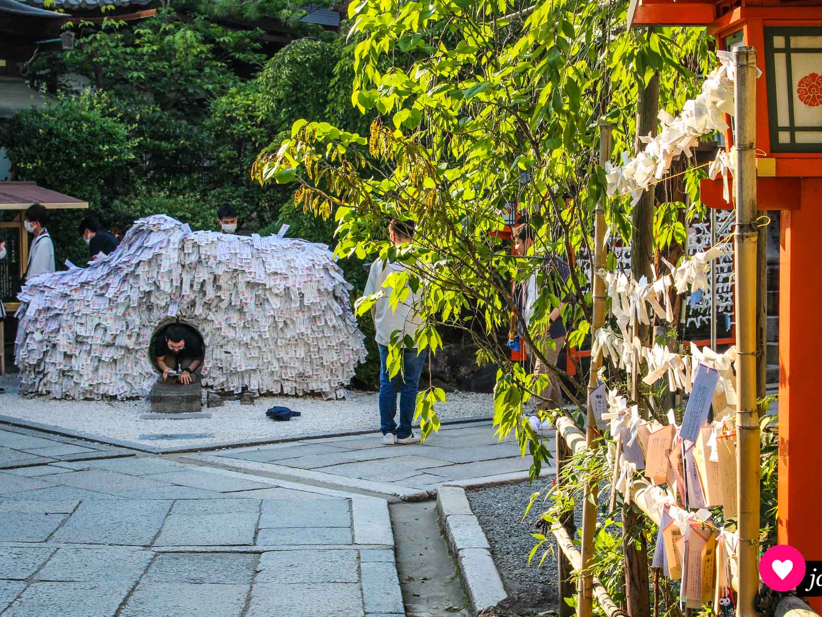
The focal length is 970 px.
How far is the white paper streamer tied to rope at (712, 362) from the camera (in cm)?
239.8
